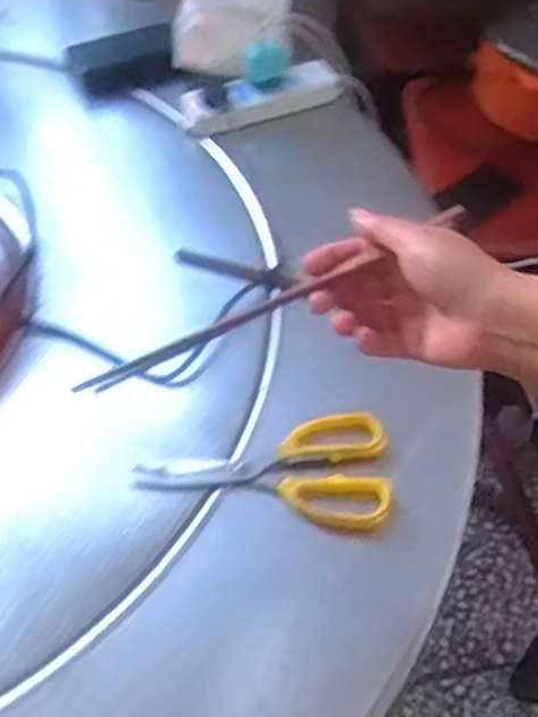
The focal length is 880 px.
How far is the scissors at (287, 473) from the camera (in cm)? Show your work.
Opposite edges: (132, 479), (387, 451)
Actual size across the view ~ 19.3 cm
Apparent size = sqrt((387 - 132)**2 + (479 - 451)**2) = 257 px
Depth = focal length * actual size / apparent size = 880 * 19.3 / 257 = 66.1 cm
